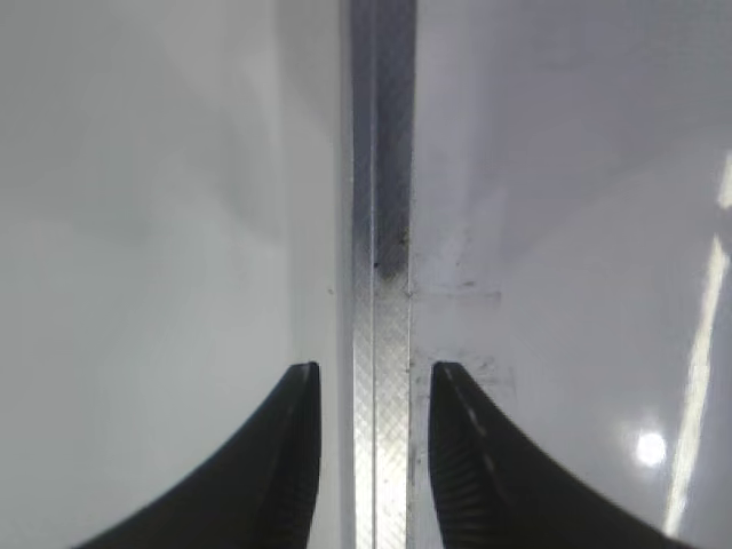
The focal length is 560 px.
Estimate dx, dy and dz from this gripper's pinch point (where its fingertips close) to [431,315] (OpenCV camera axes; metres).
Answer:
(0.017, -0.014, 0.046)

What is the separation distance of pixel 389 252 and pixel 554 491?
9.4 centimetres

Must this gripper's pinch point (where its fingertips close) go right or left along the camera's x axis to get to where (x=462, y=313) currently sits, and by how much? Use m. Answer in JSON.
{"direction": "right", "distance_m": 0.027}

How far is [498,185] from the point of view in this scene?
15.9cm

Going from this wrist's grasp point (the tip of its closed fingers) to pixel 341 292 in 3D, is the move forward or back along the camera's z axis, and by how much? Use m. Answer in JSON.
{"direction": "forward", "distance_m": 0.040}

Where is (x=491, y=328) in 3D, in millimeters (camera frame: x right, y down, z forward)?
(38, 22, 170)

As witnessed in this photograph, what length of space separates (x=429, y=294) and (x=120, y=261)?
8.5 centimetres

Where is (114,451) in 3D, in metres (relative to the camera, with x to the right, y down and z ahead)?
(-0.072, 0.056, 0.162)

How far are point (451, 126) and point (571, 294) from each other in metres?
0.064

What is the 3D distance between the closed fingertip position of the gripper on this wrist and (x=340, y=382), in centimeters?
4.9

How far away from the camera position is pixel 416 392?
173mm

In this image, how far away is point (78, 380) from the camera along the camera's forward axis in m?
0.155

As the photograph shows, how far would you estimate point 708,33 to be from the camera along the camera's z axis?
157 mm

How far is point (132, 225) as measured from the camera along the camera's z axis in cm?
14.7

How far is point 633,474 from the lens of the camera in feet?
0.637

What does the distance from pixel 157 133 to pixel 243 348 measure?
2.47 inches

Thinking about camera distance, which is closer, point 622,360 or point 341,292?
point 341,292

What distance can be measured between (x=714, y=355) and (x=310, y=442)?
0.150 meters

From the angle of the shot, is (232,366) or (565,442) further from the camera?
(565,442)

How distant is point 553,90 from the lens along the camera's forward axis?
0.154m

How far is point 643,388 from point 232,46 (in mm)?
162

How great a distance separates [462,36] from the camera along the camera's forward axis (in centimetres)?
14.7

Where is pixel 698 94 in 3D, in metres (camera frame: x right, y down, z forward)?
(0.094, -0.046, 0.161)

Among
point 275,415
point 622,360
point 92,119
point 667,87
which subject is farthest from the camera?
point 622,360

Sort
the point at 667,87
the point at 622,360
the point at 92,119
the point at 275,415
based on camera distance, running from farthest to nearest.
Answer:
1. the point at 622,360
2. the point at 667,87
3. the point at 92,119
4. the point at 275,415

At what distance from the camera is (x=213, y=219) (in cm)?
15.0

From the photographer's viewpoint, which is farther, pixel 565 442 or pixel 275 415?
pixel 565 442
